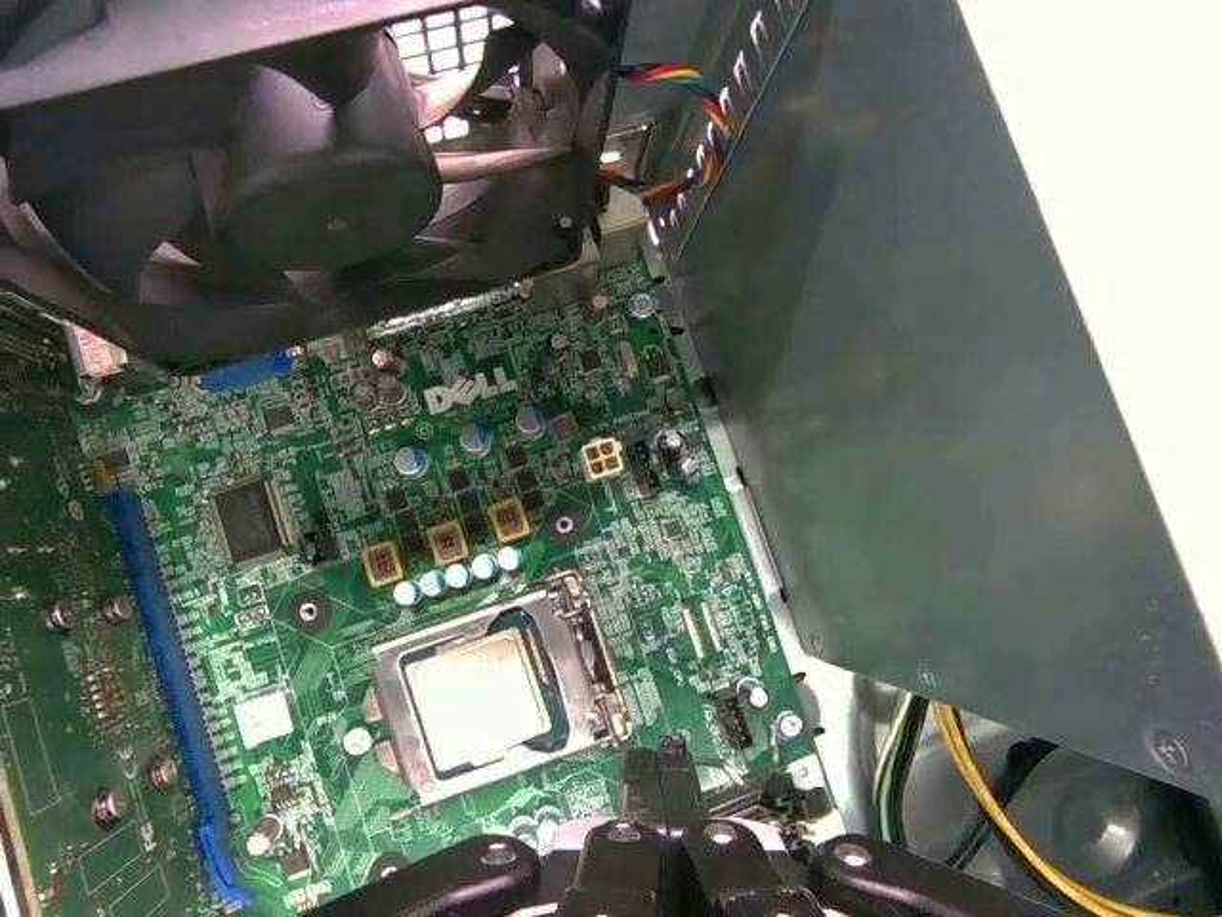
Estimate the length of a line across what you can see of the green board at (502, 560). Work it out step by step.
Physical size ≈ 15.7 cm
Edges: (194, 663), (723, 488)
Size in pixels = sqrt((723 - 194)^2 + (663 - 488)^2) = 557 px
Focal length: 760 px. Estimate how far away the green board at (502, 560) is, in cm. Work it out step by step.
Distance = focal length * physical size / size in pixels = 760 * 15.7 / 557 = 21.4 cm
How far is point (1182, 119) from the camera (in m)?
0.095
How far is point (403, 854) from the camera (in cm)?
20.5
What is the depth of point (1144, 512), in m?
0.091
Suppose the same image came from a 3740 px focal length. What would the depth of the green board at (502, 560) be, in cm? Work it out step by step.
Distance = focal length * physical size / size in pixels = 3740 * 15.7 / 557 = 105.4 cm
